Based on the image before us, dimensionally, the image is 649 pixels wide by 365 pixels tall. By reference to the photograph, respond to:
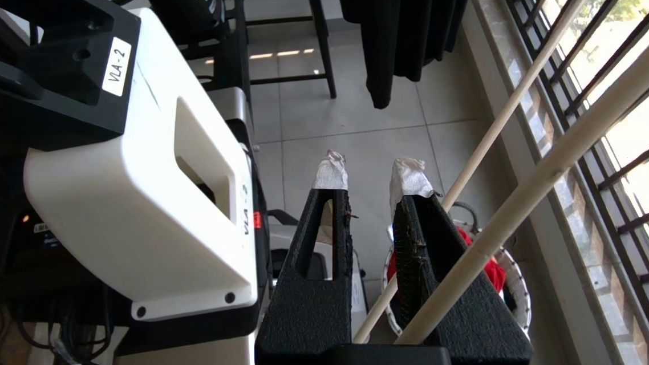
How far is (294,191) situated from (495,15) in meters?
0.996

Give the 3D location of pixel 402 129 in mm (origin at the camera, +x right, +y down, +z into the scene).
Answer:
(317, -215, 1495)

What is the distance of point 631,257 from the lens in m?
0.885

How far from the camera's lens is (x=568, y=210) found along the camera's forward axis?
1.008 meters

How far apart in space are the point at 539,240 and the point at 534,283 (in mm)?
152

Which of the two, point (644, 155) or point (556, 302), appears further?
point (556, 302)

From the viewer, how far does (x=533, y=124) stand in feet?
3.730

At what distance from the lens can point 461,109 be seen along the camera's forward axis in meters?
1.501

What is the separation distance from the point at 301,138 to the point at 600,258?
1068mm

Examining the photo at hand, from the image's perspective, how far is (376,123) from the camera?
1519 millimetres

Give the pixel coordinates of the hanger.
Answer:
[487,251]

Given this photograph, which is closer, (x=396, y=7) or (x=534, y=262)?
(x=396, y=7)

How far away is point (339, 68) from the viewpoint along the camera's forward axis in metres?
1.663

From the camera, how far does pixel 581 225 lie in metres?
0.985

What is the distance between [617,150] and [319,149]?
0.967 metres

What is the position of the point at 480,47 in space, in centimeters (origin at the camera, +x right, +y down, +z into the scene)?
(61.9, -53.4, 144.7)

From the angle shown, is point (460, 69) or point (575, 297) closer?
point (575, 297)

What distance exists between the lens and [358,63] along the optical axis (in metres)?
1.669
